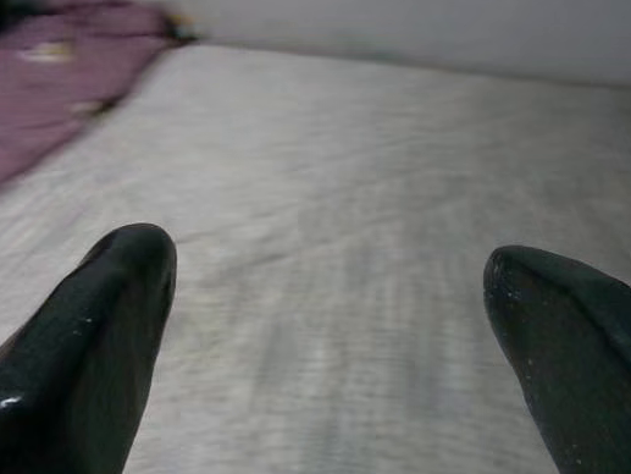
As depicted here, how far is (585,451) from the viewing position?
0.073 metres

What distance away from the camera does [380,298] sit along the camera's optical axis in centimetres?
61.1

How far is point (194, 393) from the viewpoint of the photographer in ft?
1.622

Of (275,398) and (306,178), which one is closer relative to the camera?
(275,398)

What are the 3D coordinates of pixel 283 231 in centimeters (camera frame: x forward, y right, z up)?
(70.7, -4.6, 0.8)

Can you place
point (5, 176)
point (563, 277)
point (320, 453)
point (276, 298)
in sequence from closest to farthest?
point (563, 277), point (320, 453), point (276, 298), point (5, 176)

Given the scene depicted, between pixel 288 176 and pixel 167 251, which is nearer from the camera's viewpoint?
pixel 167 251

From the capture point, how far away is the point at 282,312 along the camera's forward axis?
0.586 meters

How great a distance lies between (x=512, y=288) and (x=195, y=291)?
54.6cm

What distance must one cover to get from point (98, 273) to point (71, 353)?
1.8 cm

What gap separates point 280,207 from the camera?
0.753m

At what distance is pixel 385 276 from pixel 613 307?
57.4 cm

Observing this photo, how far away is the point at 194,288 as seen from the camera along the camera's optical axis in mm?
609

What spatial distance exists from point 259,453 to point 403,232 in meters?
0.380

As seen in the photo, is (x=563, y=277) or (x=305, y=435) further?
(x=305, y=435)

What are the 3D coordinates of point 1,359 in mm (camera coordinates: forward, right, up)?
(60, -39, -15)

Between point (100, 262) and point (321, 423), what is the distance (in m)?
0.435

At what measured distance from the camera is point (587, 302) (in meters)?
0.074

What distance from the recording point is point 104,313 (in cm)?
6.8

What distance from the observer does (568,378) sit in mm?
76

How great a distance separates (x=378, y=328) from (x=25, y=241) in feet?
1.614

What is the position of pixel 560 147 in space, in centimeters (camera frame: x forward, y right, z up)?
(95.3, 46.6, 17.1)

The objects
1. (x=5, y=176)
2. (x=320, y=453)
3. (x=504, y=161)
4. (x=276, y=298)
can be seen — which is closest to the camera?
(x=320, y=453)
